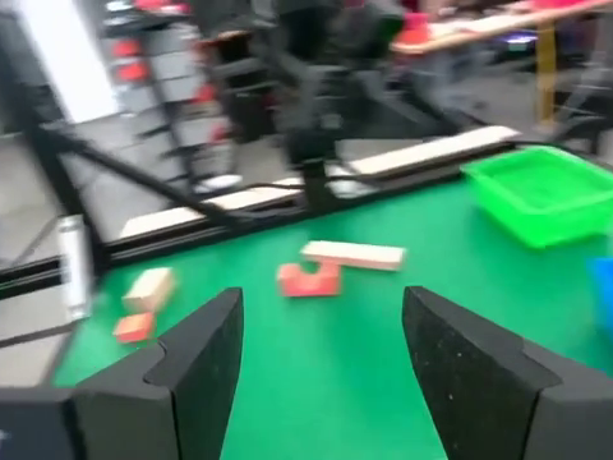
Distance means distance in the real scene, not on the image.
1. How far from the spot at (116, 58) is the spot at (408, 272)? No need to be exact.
251 cm
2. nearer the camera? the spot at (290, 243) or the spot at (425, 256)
the spot at (425, 256)
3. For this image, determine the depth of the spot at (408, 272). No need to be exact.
48 cm
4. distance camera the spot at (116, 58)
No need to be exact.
238 cm
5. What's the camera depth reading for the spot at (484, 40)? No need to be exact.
217 cm
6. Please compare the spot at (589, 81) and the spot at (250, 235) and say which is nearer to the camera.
the spot at (250, 235)
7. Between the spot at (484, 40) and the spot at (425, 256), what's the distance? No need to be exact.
209 cm
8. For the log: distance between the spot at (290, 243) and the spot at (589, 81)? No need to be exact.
304 cm
